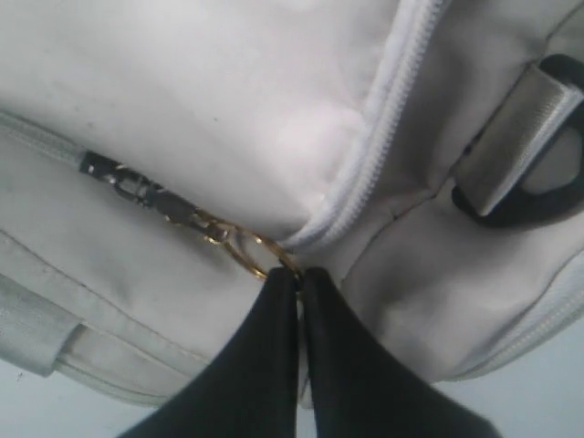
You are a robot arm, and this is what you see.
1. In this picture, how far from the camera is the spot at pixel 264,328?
90 mm
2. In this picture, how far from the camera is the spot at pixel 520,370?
307 mm
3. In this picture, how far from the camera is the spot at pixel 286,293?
108 mm
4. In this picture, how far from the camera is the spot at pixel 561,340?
307 mm
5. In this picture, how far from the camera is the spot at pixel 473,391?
304 mm
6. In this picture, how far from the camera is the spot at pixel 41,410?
282 mm
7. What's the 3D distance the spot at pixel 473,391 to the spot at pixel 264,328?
270 mm
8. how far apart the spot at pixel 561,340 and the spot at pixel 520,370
34 mm
